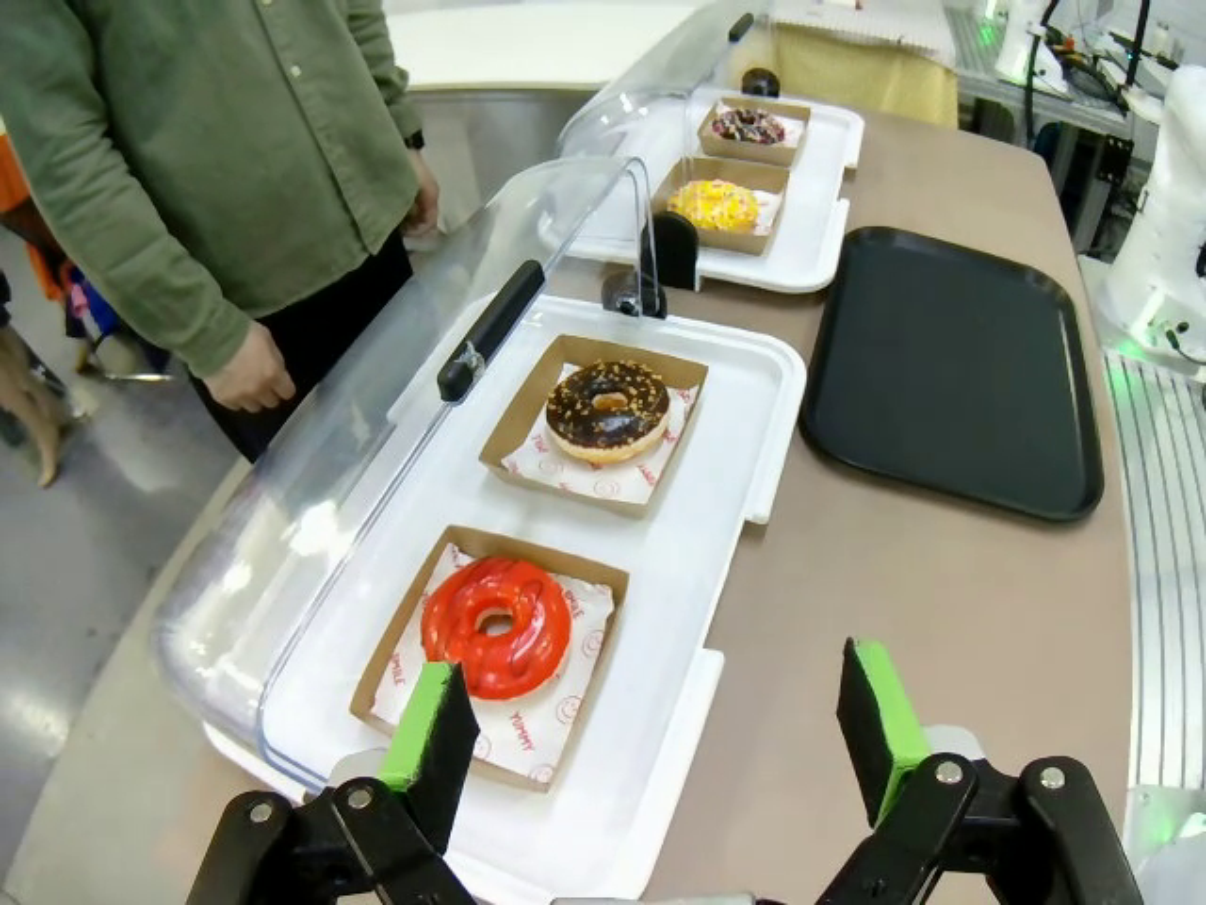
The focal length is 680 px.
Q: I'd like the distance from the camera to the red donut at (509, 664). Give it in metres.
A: About 0.378 m
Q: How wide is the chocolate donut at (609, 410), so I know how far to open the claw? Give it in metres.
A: About 0.090 m
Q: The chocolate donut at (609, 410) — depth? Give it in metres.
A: About 0.513 m
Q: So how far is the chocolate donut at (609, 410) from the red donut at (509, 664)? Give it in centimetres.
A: About 21.4 cm
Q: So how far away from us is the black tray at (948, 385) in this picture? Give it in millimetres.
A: About 542 mm
